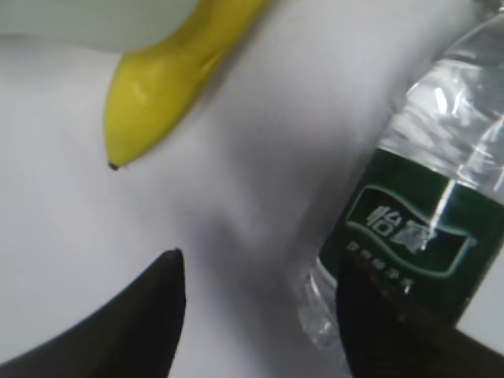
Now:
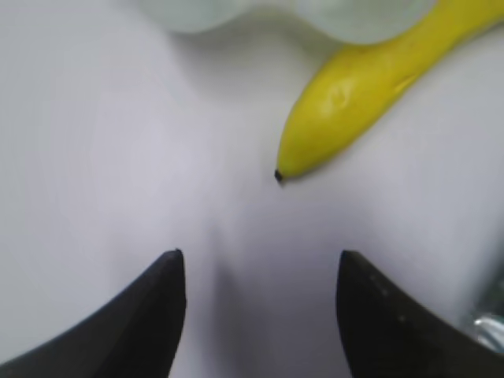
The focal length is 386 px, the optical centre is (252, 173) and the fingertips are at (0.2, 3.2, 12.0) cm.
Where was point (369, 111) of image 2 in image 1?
[182, 95]
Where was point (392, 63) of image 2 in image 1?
[188, 49]
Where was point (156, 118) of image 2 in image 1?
out of view
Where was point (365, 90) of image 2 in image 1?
[166, 80]
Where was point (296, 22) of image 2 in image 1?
out of view
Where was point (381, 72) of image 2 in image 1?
[177, 61]
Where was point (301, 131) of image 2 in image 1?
[115, 130]
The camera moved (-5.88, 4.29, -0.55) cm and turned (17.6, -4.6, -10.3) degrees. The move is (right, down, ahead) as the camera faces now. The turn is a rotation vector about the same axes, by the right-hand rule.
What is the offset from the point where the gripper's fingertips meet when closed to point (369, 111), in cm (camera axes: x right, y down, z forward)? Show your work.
In image 1: (182, 95)
Lens distortion: small
Without the rotation = (182, 95) rotated by (-17.6, 4.6, 10.3) degrees = (219, 206)
Shift in x = 219 - 369 = -150 px
Pixels from centre = 219 - 252 = -33 px
Depth = (focal length * move right - pixels from centre * move ahead) / shift = (386 * (-5.88) - (-33) * (-0.55)) / (-150) = (-2269.68 - 18.15) / (-150) = -2287.83 / (-150) = 15.3 cm
Right of the camera = (x - centre x) * depth / focal length = (369 - 252) * 15.3 / 386 = 4.6 cm
Down from the camera = (y - centre y) * depth / focal length = (111 - 173) * 15.3 / 386 = -2.5 cm
From the fingertips = (right, down, depth) - fingertips = (4.6, -2.5, 15.3) - (0.2, 3.2, 12.0) = (4.4, -5.7, 3.3) cm
If I closed now, would that point be between the fingertips? no
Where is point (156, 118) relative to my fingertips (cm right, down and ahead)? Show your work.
In image 1: out of view, so can't triangulate
Depth: about 18.5 cm
Right of the camera = (x - centre x) * depth / focal length = (156 - 252) * 18.5 / 386 = -4.6 cm
Down from the camera = (y - centre y) * depth / focal length = (118 - 173) * 18.5 / 386 = -2.6 cm
From the fingertips = (right, down, depth) - fingertips = (-4.6, -2.6, 18.5) - (0.2, 3.2, 12.0) = (-4.8, -5.8, 6.5) cm
If I closed now, would that point be between the fingertips? no
